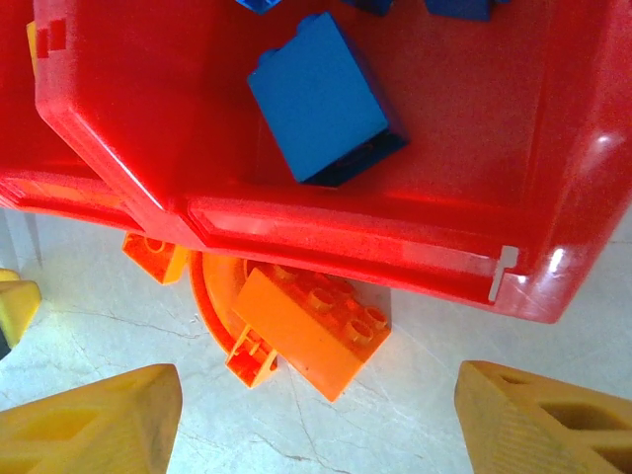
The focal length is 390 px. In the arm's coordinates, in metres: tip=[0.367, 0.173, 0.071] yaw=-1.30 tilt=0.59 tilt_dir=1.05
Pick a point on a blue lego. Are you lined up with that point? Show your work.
Blue lego: at (332, 127)
Where the gripper would land: (359, 345)
Gap right in the picture ≈ -0.004 m
Gap up in the picture ≈ 0.065 m
Picture right, in the arm's axes = (cos(yaw), sin(yaw)) = (cos(-1.30), sin(-1.30)) = (0.267, -0.964)
Picture up, in the arm's axes = (-sin(yaw), cos(yaw)) = (0.964, 0.267)
Move = gap right · picture right + gap up · picture up = -0.004 · (0.267, -0.964) + 0.065 · (0.964, 0.267) = (0.062, 0.021) m
New position = tip + move = (0.367, 0.173) + (0.062, 0.021) = (0.429, 0.194) m
Distance to move = √(0.062² + 0.021²) = 0.065 m
Lined up (within 0.02 m)? 0.065 ≥ 0.02, so no
